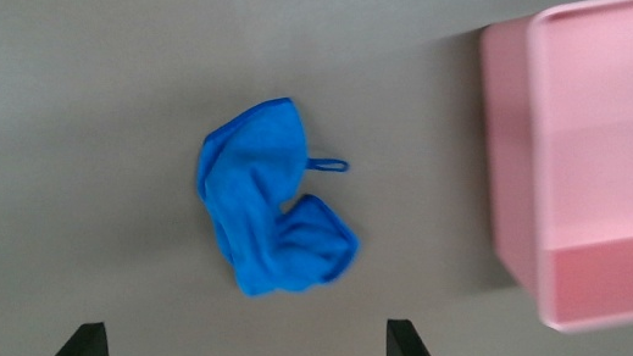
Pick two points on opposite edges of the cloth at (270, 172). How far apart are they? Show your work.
Physical span ≈ 16.2 cm
Edges: (247, 111), (313, 284)
Span in the image = √((313 - 247)² + (284 - 111)²) = 185 px
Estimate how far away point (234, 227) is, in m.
0.364
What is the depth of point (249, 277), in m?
0.379
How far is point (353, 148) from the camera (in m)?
0.421
